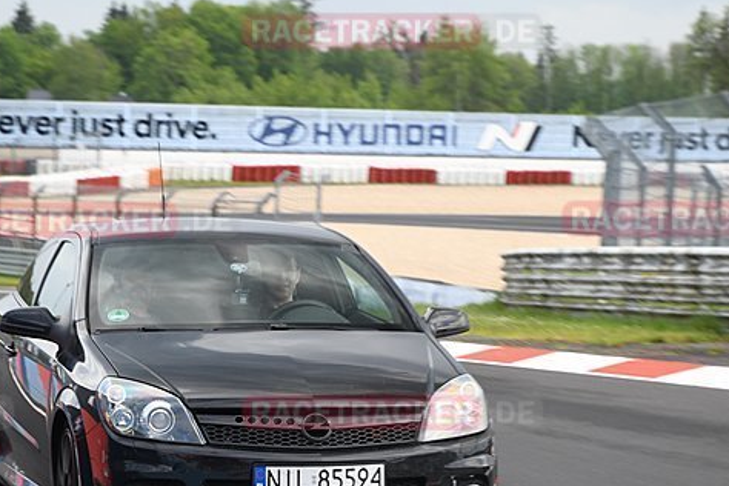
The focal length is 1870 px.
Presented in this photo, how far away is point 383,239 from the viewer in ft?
136

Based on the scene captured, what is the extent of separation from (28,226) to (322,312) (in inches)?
1513

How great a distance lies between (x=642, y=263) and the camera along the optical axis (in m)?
19.8

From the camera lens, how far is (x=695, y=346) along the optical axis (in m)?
17.2

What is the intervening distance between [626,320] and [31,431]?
1302cm

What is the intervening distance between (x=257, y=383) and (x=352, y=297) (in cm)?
119

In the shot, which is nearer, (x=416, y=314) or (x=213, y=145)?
(x=416, y=314)

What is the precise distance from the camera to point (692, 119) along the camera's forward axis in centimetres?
1922

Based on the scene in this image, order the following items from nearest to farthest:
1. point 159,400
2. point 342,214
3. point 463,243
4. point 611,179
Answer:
point 159,400 < point 611,179 < point 463,243 < point 342,214

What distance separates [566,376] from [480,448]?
27.8 feet

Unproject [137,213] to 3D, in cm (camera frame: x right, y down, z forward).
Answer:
(-538, -71, 4441)

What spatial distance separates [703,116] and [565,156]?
4635 cm

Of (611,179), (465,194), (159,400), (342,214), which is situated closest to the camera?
(159,400)

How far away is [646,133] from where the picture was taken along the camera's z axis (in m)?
20.3

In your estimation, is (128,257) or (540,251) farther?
(540,251)

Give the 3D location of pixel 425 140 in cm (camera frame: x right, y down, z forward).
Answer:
(213, -358, 6544)

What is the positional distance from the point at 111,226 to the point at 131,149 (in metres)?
56.5

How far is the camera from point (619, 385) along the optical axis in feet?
47.0

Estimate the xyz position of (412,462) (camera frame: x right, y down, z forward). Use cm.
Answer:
(17, 77, 655)

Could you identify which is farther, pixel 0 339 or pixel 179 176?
pixel 179 176

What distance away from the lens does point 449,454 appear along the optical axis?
6635 mm

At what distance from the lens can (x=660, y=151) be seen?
785 inches

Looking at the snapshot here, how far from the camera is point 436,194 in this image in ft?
196
